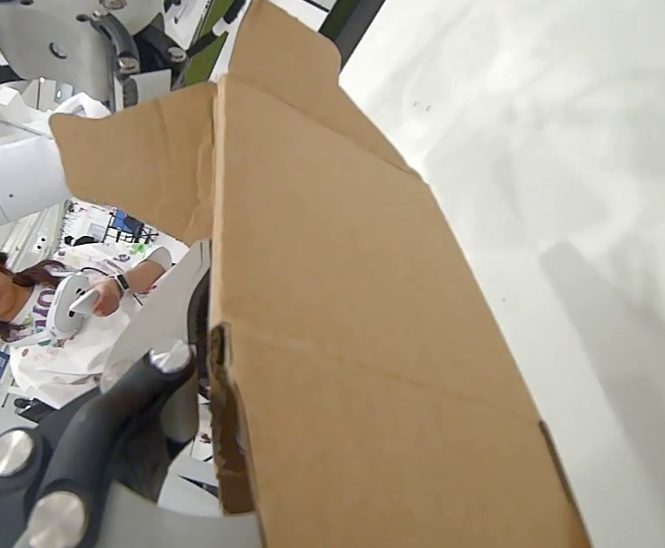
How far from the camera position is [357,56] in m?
0.513

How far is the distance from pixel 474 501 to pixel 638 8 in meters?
0.267

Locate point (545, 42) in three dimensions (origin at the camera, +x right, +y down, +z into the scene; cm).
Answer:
(13.5, -14.7, 27.4)

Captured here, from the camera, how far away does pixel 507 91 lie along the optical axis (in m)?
0.293

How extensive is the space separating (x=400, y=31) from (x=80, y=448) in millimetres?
479

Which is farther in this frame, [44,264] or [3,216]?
[44,264]

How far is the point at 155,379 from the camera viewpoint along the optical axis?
0.247 ft

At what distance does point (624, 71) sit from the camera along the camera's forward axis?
0.228m

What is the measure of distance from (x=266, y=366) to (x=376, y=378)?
23 millimetres

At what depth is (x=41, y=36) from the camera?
153mm

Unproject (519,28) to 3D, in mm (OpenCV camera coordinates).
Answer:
(129, -169, 294)

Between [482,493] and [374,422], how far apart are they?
0.024 metres

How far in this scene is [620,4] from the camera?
234 millimetres

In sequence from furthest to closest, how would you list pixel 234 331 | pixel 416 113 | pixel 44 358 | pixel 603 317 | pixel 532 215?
pixel 44 358, pixel 416 113, pixel 532 215, pixel 603 317, pixel 234 331

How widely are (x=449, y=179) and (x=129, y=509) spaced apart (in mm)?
308

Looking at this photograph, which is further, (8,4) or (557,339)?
(557,339)

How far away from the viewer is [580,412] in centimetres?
21.5

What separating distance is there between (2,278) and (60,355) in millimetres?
234

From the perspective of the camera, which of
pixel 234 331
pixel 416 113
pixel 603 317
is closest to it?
pixel 234 331

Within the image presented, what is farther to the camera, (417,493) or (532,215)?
(532,215)

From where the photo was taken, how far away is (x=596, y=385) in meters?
0.212

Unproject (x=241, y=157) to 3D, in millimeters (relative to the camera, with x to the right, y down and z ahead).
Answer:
(-19, -26, 89)

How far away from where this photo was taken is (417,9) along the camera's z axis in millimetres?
412
